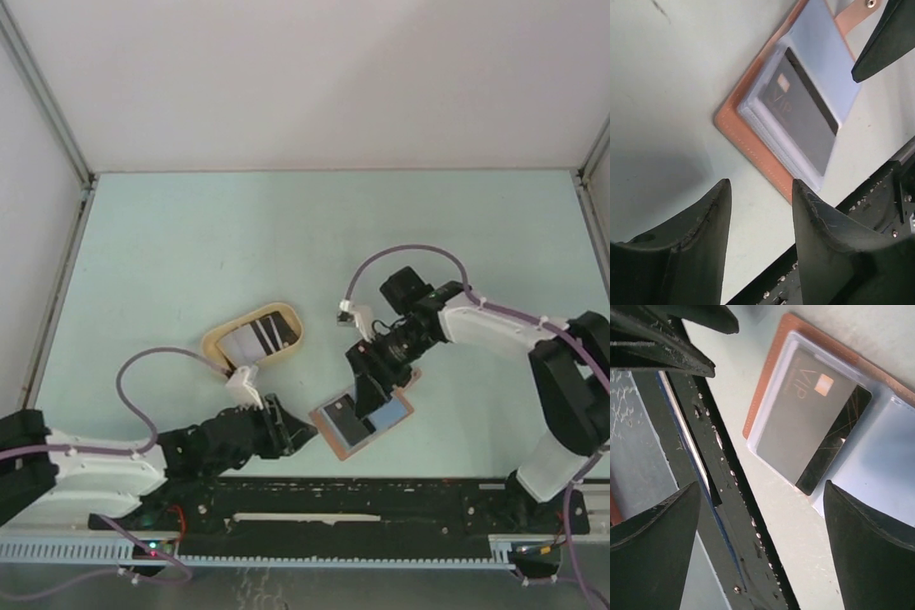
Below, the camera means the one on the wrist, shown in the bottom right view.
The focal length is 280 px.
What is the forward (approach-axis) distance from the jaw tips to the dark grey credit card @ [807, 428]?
4.3 centimeters.
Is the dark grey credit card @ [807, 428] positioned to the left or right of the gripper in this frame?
Right.
